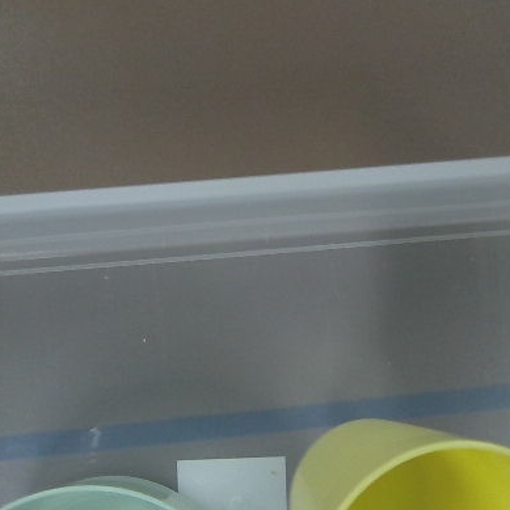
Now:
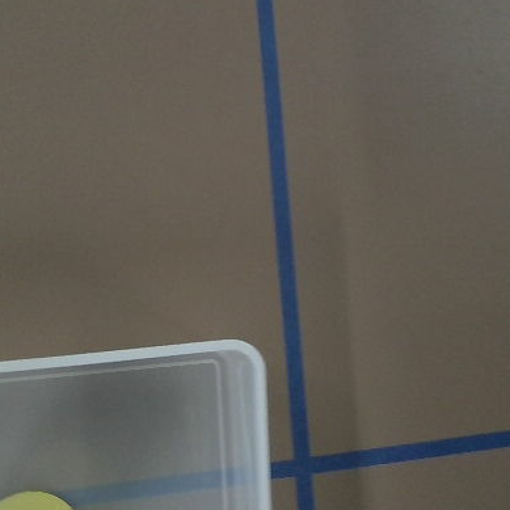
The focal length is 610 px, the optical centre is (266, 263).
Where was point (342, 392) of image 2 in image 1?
out of view
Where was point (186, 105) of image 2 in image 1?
out of view
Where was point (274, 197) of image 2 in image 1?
out of view
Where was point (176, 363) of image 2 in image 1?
[501, 232]
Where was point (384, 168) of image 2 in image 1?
out of view
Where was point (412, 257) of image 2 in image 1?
out of view
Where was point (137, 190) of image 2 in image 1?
out of view
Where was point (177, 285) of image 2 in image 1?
[499, 125]
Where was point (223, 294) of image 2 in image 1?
out of view
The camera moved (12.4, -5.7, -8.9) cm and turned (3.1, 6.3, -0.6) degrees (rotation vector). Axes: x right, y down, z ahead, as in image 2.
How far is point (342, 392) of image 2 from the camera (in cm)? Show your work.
Match in image 1: out of view, so can't triangulate
Depth by eye ≈ 37.1 cm
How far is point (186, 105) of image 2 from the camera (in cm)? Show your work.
Match in image 1: out of view, so can't triangulate
Depth by eye ≈ 37.2 cm
